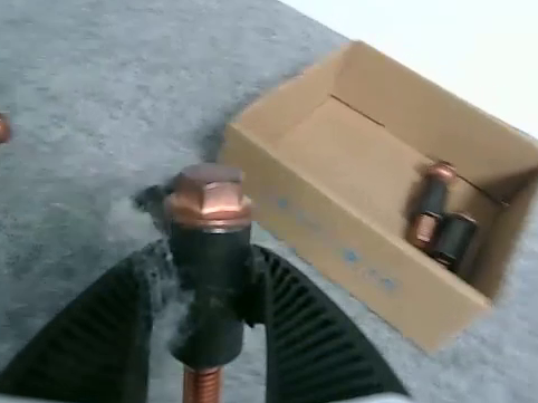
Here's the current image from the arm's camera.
Tell me how wide the cardboard box at (334, 147) is. Use a full sentence. Answer: From the image, the width of the cardboard box at (334, 147) is estimated at 15.6cm.
How far off is the cardboard box at (334, 147) from whoever took this picture? Use a full sentence. Answer: The cardboard box at (334, 147) has a depth from the camera of 35.9cm.
